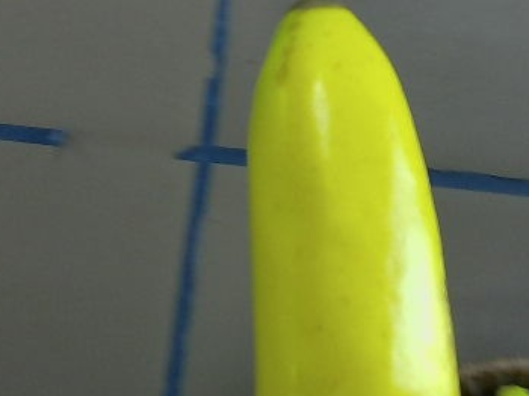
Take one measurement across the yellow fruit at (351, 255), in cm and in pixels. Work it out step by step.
Physical span ~ 3.7 cm
Endpoints: (252, 259), (440, 253)
Apparent span = sqrt((440 - 252)**2 + (259 - 253)**2) = 188 px
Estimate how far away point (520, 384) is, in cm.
32.5
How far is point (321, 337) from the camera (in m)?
0.124
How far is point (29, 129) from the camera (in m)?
0.425
